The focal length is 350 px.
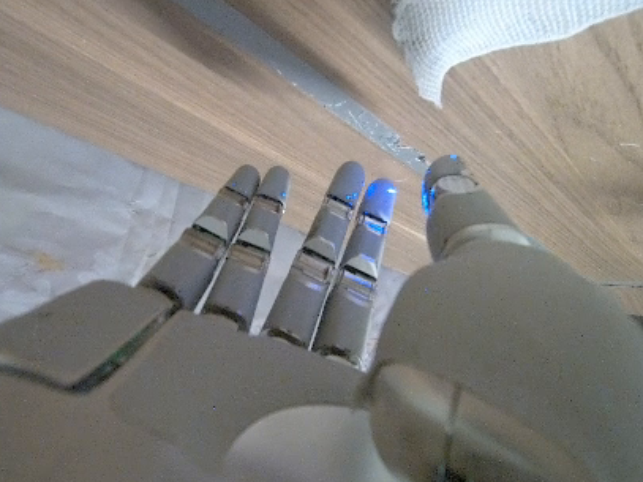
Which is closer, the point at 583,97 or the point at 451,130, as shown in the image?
the point at 583,97

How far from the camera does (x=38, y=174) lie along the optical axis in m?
0.315

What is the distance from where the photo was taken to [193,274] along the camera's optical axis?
0.339 ft

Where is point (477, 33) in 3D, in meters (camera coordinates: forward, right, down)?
(0.143, 0.060, -0.074)

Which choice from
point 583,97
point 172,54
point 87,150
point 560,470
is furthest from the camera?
point 87,150

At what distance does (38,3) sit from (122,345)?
19.7 cm

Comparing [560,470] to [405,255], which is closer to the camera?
[560,470]

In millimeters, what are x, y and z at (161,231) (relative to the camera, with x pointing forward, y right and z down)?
(383, -180, -10)

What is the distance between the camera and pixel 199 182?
0.388 meters

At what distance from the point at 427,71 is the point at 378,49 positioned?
24 mm

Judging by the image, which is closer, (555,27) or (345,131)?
(555,27)

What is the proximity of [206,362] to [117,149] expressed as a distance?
35.1 centimetres

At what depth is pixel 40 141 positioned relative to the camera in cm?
31.8

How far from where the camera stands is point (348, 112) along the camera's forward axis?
21.0 centimetres

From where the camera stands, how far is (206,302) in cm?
10.4

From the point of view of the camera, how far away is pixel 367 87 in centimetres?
18.7

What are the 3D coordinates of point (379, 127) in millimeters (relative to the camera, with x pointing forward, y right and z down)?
(219, 35, -63)

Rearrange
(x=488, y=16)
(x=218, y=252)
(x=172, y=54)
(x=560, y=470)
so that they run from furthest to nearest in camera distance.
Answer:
1. (x=172, y=54)
2. (x=488, y=16)
3. (x=218, y=252)
4. (x=560, y=470)

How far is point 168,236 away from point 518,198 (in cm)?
34.1

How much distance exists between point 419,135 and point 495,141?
4.2cm

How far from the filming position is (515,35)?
141 millimetres

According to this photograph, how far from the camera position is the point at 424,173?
264 millimetres

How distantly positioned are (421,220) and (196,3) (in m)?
0.273
